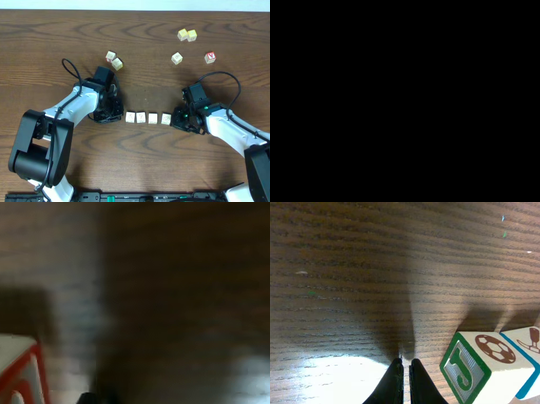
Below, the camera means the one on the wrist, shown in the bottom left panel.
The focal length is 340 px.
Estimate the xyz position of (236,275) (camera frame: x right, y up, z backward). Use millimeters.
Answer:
(21, 6, -74)

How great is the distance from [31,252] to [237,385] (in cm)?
5.9

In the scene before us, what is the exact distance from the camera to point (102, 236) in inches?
3.05

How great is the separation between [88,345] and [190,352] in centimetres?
2.6

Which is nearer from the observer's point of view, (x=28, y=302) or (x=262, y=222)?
(x=262, y=222)

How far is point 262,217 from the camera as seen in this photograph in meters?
0.068

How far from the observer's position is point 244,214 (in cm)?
6.9

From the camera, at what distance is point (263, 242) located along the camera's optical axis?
7.0 cm

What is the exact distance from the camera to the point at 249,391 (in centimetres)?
8.3

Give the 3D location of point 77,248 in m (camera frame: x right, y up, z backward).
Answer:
(-0.014, 0.013, -0.080)

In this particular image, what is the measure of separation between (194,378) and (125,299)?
25 millimetres

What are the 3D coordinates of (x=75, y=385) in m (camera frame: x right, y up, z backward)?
(-0.017, -0.023, -0.096)

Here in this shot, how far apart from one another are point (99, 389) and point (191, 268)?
0.139 ft

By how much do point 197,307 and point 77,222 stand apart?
3.3cm

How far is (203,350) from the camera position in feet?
0.269

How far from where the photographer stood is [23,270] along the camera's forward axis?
0.086 metres

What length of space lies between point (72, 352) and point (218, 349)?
1.48 inches

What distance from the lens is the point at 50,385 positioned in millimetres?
98

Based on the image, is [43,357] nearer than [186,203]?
No

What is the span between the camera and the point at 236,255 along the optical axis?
0.072 meters
